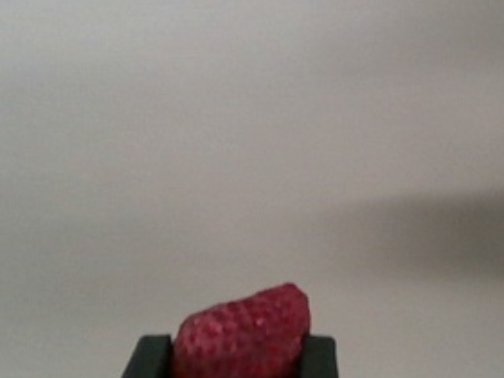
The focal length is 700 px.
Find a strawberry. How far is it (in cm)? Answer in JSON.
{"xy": [238, 348], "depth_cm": 14.2}
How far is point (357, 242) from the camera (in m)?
0.26
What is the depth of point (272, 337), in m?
0.14
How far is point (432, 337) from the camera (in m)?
0.26
